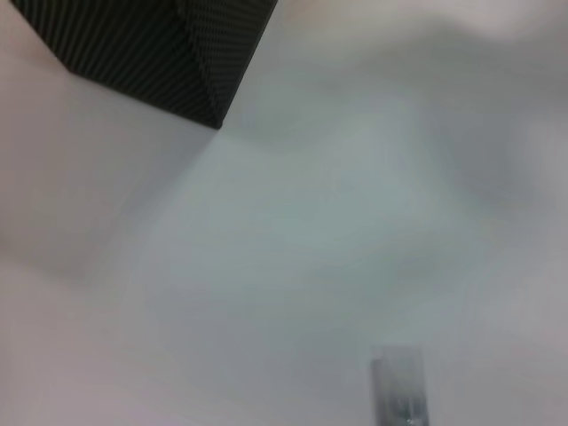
<question>what depth is the point at (246, 247) at
(in mm) Return JSON.</question>
<answer>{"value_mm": 214}</answer>
<question>depth of the point at (406, 145)
(in mm) Return JSON.</question>
<answer>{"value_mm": 222}</answer>
<question>what is distance between the point at (460, 369) and the point at (329, 99)
(in mm) Return JSON.</question>
<answer>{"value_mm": 118}</answer>
<question>How far off is the point at (284, 196) from whoever took this picture in mm? Return JSON.</question>
<answer>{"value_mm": 219}</answer>
<question>How much is the distance from the point at (101, 122) to the point at (406, 145) in mm? Return JSON.</question>
<answer>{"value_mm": 127}</answer>
<question>Is the camera more than 90 mm away from the point at (460, 369)? Return JSON.</question>
<answer>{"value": true}</answer>
<question>Depth of the point at (118, 322) from the viewer in mm? Return JSON.</question>
<answer>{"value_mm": 209}</answer>
<question>I'd like the distance from the camera to the point at (329, 99). (in mm) Return JSON.</question>
<answer>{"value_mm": 228}</answer>
